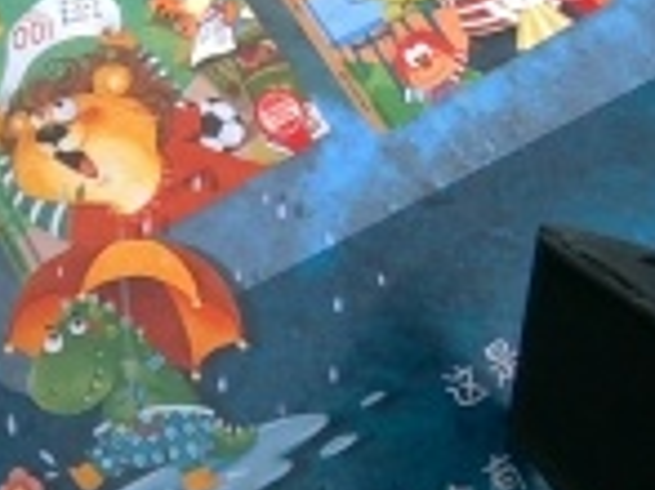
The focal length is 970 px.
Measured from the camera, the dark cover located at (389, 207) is 10.3 centimeters away.
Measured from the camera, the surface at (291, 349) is 9.5 centimeters away.
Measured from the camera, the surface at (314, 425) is 9.3 centimeters away.
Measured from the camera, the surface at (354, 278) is 9.9 centimeters away.
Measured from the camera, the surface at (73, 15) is 10.0 centimeters away.
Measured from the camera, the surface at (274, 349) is 9.4 centimeters away.
